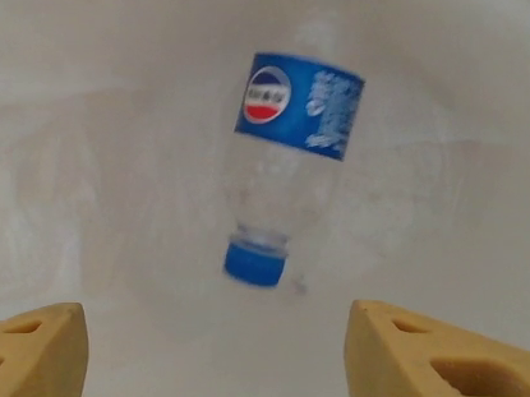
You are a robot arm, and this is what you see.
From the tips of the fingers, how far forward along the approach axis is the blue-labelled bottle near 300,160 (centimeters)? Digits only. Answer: 15.9
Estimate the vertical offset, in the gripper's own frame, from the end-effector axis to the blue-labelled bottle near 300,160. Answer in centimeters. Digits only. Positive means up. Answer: -5.2
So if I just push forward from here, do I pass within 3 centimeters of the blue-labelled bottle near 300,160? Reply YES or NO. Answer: NO
